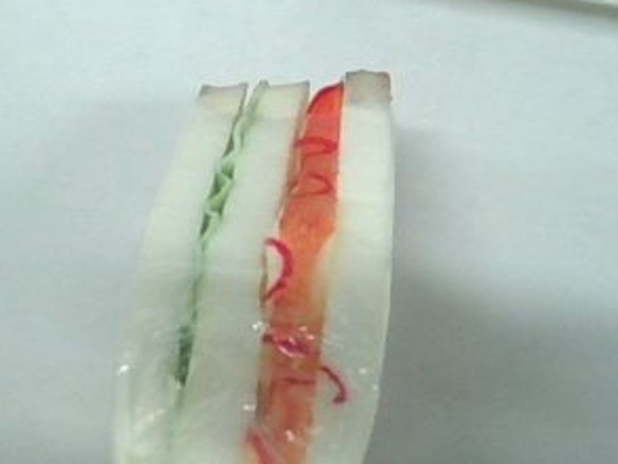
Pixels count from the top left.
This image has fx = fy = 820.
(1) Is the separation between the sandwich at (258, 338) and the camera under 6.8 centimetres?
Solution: No
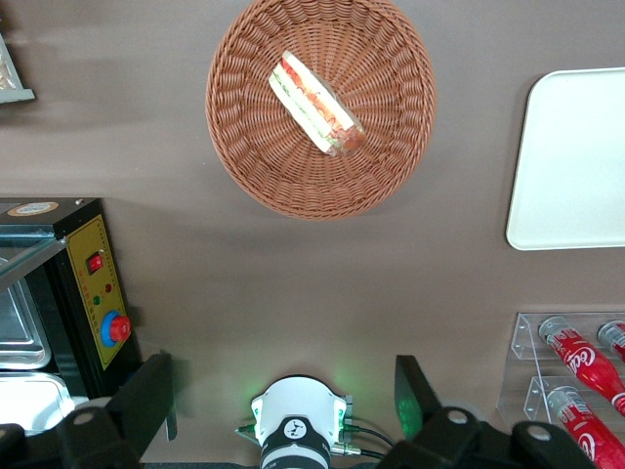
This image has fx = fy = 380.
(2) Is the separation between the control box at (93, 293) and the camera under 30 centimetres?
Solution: No
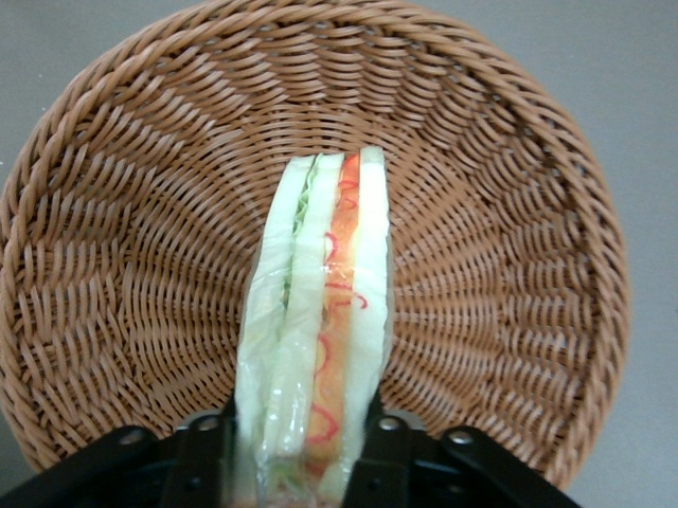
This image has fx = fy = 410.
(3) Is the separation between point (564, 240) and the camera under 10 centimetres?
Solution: No
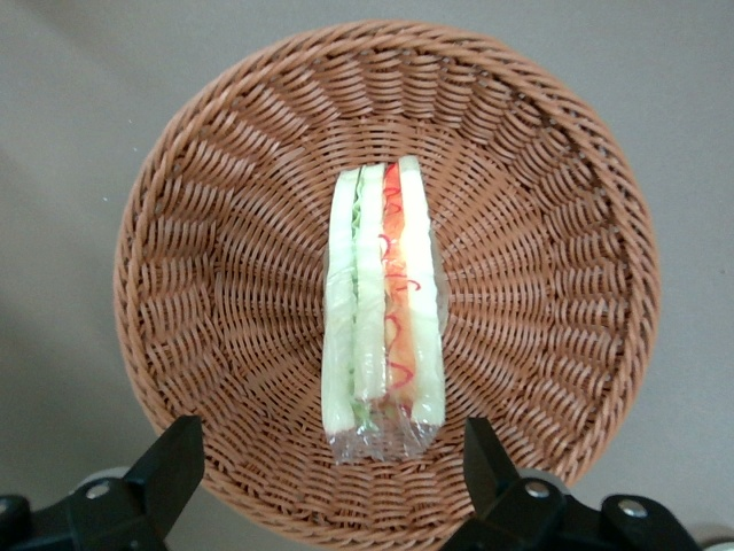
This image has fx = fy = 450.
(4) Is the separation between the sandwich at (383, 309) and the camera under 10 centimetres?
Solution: No
